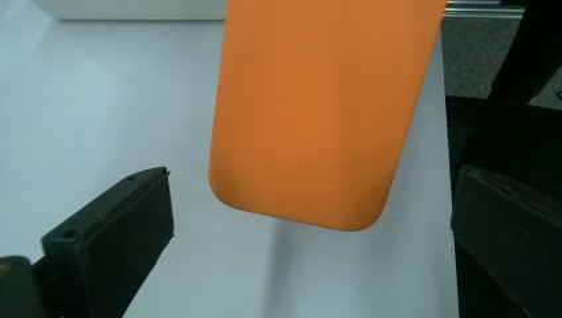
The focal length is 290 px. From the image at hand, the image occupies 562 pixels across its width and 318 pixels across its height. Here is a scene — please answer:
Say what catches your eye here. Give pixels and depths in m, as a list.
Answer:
- case [318,113]: 0.109 m

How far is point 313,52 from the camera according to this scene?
0.103 metres

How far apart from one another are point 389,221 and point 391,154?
0.087 metres

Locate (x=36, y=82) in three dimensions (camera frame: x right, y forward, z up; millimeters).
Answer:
(-230, 268, 72)

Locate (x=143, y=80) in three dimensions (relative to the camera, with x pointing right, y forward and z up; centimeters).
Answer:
(-12.2, 25.4, 7.0)

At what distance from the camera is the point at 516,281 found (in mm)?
61

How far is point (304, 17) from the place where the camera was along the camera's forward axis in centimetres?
10.1

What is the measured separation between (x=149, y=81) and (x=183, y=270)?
0.165m

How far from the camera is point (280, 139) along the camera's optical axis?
11.3cm

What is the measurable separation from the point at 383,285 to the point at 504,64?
0.412m

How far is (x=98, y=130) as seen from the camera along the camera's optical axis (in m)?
0.238

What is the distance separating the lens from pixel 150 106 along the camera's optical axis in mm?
241

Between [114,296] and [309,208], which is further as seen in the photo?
[309,208]

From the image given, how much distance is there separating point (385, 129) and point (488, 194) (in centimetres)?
4.6

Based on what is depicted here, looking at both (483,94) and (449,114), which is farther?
(483,94)

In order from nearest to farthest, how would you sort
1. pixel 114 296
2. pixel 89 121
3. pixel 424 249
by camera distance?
1. pixel 114 296
2. pixel 424 249
3. pixel 89 121

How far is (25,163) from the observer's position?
0.764ft

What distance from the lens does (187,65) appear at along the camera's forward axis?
0.255 metres
